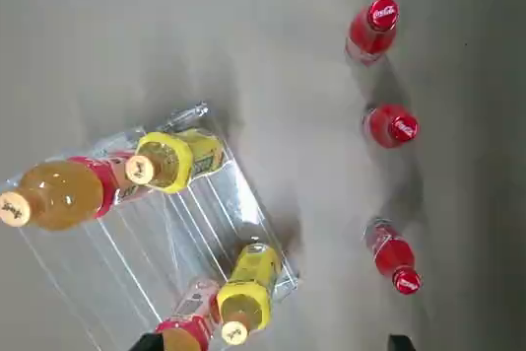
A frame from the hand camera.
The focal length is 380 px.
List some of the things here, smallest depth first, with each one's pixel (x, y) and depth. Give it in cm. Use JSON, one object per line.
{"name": "yellow label bottle", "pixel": [166, 163], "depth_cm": 39.3}
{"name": "red coca-cola bottle", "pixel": [389, 125], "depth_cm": 39.8}
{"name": "yellow label bottle", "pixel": [244, 301], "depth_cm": 43.9}
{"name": "red coca-cola bottle", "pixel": [393, 256], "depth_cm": 46.5}

